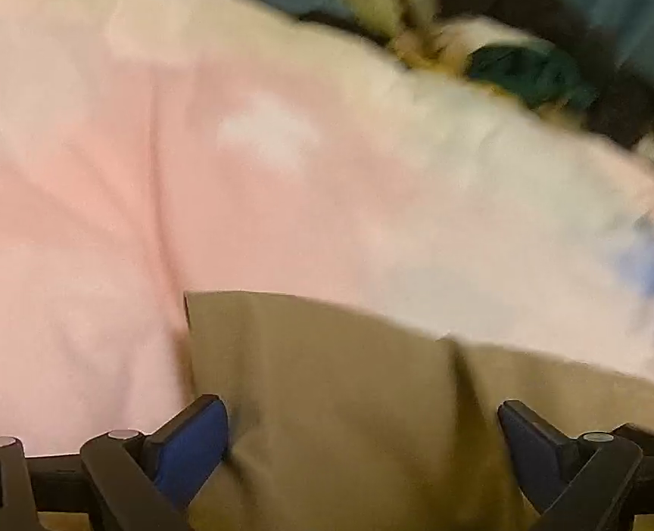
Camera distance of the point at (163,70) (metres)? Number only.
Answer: 0.303
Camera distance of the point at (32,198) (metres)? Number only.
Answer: 0.198
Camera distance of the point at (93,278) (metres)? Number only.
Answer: 0.185
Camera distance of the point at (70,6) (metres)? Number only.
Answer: 0.309
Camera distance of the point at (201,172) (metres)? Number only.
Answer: 0.247
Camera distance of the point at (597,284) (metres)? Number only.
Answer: 0.340
